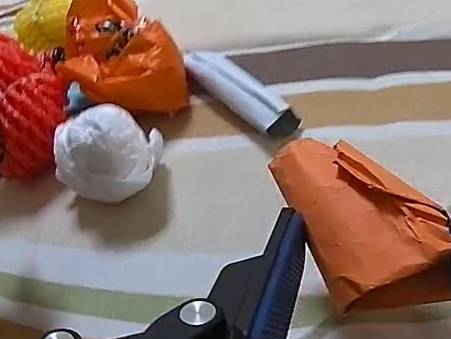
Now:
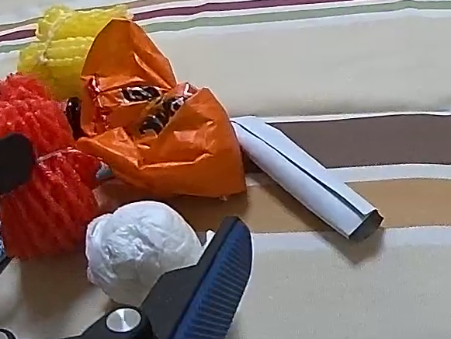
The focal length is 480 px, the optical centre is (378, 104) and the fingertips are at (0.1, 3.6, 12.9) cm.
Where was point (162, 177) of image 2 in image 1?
[116, 91]
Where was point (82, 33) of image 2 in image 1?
out of view
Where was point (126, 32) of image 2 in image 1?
out of view
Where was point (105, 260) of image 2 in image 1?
[66, 149]
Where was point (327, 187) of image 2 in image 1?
[258, 97]
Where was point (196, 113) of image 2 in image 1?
[146, 40]
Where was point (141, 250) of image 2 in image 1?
[91, 135]
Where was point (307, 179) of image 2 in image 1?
[238, 89]
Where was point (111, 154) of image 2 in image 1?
[77, 73]
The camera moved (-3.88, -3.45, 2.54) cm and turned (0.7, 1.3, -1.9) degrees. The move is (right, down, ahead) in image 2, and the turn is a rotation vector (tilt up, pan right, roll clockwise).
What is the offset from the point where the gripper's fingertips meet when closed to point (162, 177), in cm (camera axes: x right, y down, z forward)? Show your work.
Match in image 1: (116, 91)
Lens distortion: too large to triangulate
Depth ≈ 16.2 cm
Right of the camera ≈ -7.9 cm
Down from the camera ≈ 2.7 cm
Offset = (right, down, depth) - fingertips = (-7.9, 2.7, 16.2) - (0.1, 3.6, 12.9) = (-8.0, -0.9, 3.3) cm
Between the fingers? no
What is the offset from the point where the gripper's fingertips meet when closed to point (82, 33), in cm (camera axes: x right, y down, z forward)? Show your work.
Match in image 1: out of view, so can't triangulate
Depth ≈ 21.7 cm
Right of the camera ≈ -15.7 cm
Down from the camera ≈ -3.8 cm
Offset = (right, down, depth) - fingertips = (-15.7, -3.8, 21.7) - (0.1, 3.6, 12.9) = (-15.8, -7.4, 8.8) cm
Between the fingers? no
